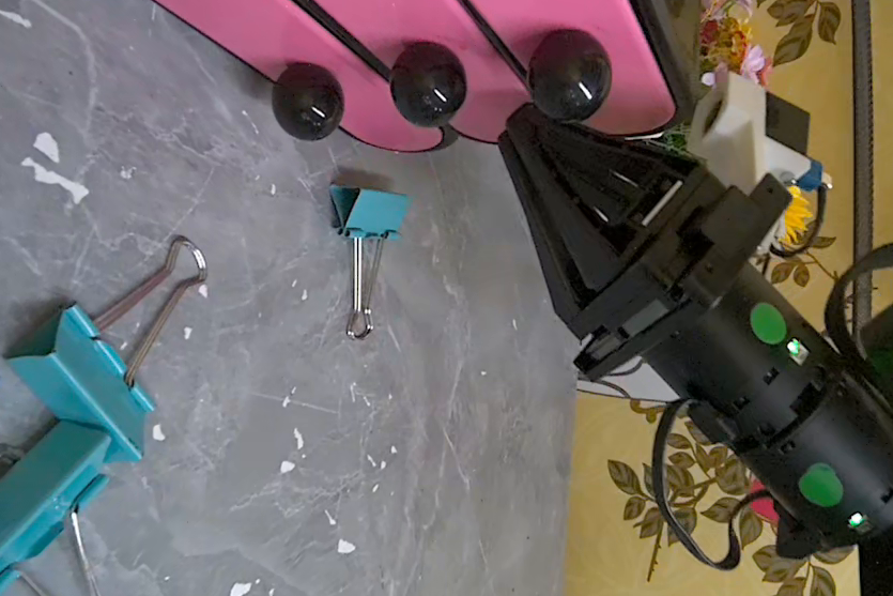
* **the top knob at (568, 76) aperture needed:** 3.0 cm
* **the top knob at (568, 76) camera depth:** 24.9 cm
